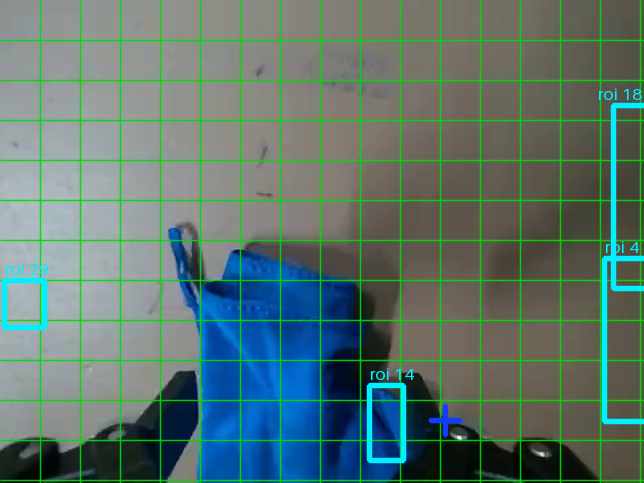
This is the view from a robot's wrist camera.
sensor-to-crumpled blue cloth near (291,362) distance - 178 millimetres
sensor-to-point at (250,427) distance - 204 millimetres
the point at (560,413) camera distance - 220 millimetres
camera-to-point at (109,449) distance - 92 millimetres
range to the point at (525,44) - 169 millimetres
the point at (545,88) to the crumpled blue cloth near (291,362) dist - 168 millimetres
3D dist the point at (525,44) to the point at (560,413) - 196 millimetres
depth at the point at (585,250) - 194 millimetres
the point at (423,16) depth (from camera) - 167 millimetres
